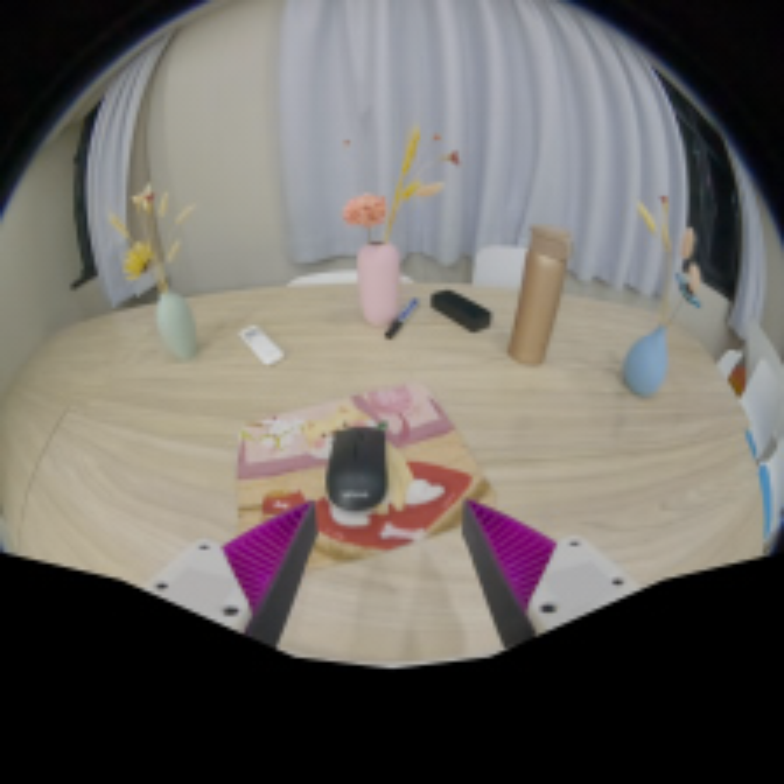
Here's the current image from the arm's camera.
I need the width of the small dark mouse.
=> It measures about 5.7 cm.
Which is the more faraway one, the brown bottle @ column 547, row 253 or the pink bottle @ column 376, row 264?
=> The pink bottle.
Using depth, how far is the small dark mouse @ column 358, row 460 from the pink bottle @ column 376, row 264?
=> roughly 31.7 cm
